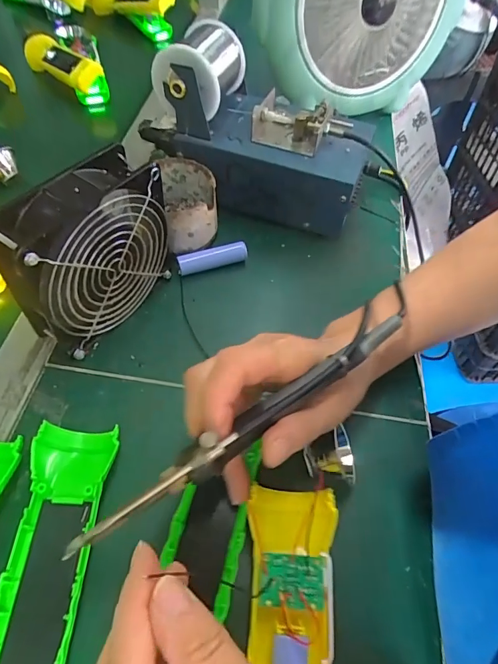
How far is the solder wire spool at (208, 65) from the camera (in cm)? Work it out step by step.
Edges: (207, 18), (207, 121)
Real span across the line of sight ~ 9.4 cm
Span in the image = 121 - 18 = 103 px
Focal length ~ 420 px
Depth = focal length * real span / span in the image = 420 * 9.4 / 103 = 38.3 cm
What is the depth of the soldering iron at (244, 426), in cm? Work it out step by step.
Edges: (64, 560), (368, 317)
Real span across the line of sight ~ 19.8 cm
Span in the image = sqrt((368 - 64)**2 + (560 - 317)**2) = 389 px
Depth = focal length * real span / span in the image = 420 * 19.8 / 389 = 21.4 cm
